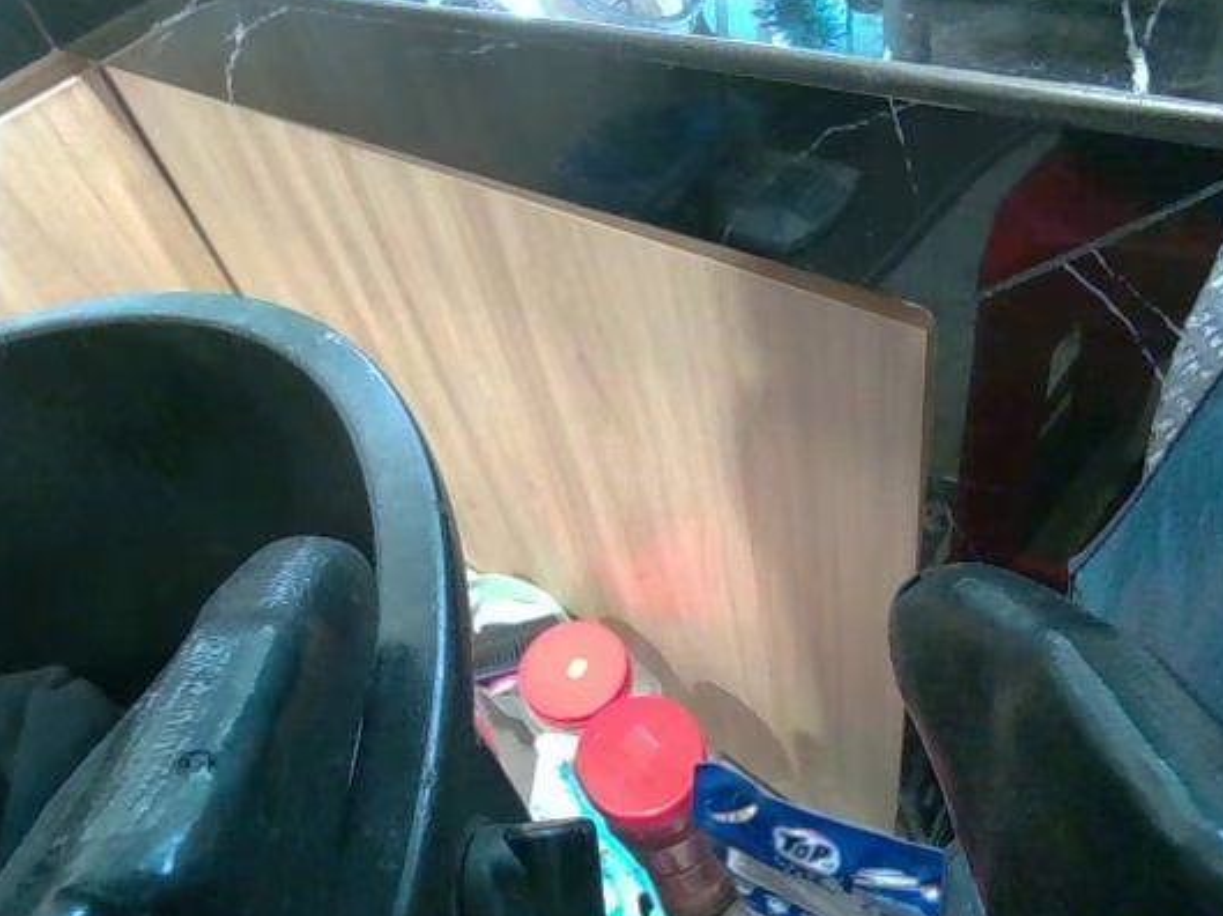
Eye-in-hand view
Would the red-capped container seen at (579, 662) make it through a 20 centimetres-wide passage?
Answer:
Yes
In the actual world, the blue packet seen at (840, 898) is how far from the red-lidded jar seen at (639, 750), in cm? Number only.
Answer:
19.7
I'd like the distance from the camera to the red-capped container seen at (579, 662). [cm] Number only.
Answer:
88.2
